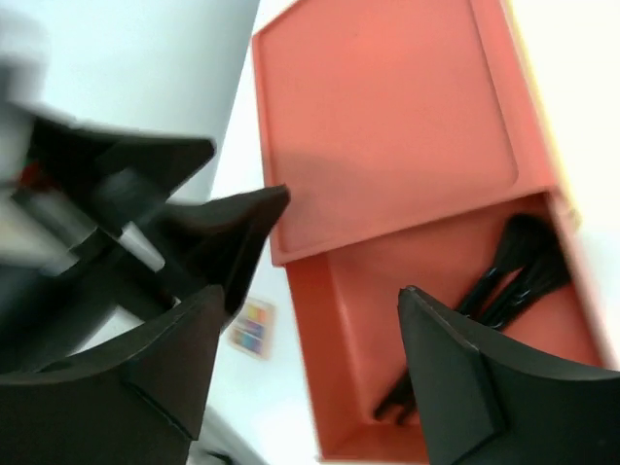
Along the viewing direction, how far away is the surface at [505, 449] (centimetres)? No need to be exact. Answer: Somewhere near 7 cm.
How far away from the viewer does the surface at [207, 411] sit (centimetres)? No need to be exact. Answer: Roughly 52 cm from the viewpoint.
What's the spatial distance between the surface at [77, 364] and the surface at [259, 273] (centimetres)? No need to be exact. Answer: About 42 cm, straight-line.
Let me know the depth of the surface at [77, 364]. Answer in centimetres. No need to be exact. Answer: 8 cm from the camera.
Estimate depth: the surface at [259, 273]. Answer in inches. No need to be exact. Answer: It's 19 in away.
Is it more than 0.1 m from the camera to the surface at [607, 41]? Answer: Yes
